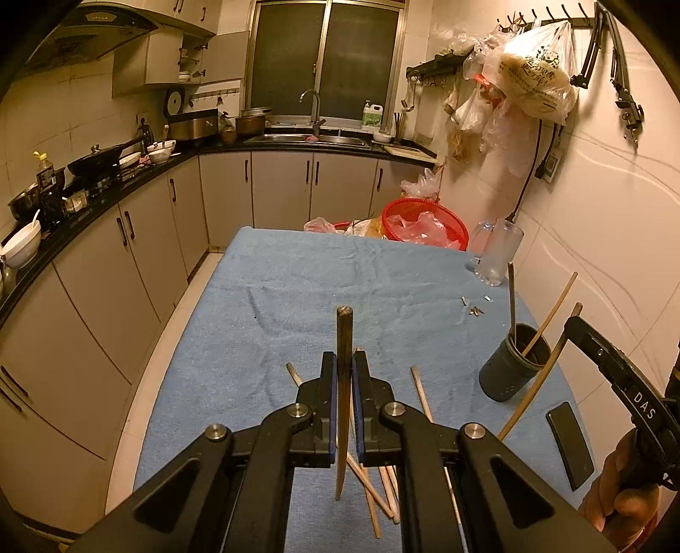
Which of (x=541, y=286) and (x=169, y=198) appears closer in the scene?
(x=541, y=286)

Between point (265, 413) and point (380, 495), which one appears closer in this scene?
point (380, 495)

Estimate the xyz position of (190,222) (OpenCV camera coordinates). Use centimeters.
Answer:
(-90.4, -42.5, 136.0)

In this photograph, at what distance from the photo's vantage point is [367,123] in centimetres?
166.1

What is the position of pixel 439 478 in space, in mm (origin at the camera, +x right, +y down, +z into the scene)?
(23, 43, 45)

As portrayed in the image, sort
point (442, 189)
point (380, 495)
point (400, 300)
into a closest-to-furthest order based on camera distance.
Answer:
point (380, 495), point (400, 300), point (442, 189)

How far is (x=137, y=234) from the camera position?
0.862 meters

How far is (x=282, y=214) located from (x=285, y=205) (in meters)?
0.064

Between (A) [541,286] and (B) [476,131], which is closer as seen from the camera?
(A) [541,286]

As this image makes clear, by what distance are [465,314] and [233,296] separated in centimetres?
43.5

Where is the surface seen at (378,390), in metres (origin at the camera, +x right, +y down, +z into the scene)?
(0.014, 0.035, 0.087)

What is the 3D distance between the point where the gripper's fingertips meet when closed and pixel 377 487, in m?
0.212

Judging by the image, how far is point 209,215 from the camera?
155.1 cm

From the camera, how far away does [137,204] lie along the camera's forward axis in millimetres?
820

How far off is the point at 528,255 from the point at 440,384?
0.570m

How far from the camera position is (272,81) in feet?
4.811

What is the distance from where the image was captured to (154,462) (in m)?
0.197

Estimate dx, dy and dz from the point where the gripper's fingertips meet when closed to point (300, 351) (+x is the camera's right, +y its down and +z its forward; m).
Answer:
(-0.056, 0.050, 0.234)

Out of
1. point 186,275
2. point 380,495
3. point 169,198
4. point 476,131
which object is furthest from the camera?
point 186,275

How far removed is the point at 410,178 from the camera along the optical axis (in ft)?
4.610

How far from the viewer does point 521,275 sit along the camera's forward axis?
0.666 m

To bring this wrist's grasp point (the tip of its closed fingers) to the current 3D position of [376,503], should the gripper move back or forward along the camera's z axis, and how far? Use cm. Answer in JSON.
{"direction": "forward", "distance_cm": 8.5}

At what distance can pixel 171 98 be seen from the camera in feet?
3.886

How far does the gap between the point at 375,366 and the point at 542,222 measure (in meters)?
0.650

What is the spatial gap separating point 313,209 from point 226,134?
0.749 meters

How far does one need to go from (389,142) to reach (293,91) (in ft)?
2.789

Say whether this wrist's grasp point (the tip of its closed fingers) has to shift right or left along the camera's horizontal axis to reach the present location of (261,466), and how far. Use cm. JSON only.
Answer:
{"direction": "left", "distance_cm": 1.8}
